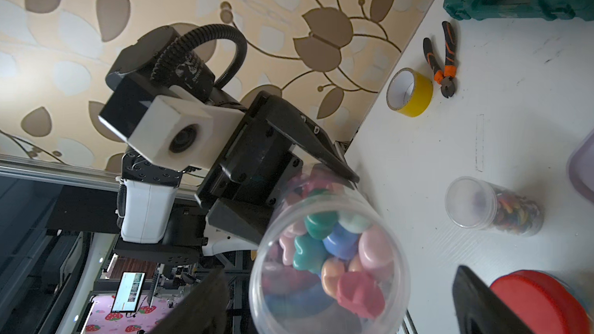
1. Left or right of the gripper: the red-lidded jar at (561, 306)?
The answer is right.
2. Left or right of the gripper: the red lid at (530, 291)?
The answer is right.
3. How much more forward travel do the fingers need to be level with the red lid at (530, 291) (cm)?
7.9 cm in the pointing direction.
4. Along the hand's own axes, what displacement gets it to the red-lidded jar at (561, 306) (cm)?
It's 17.5 cm to the right, 11.2 cm down and 6.4 cm forward in the gripper's frame.
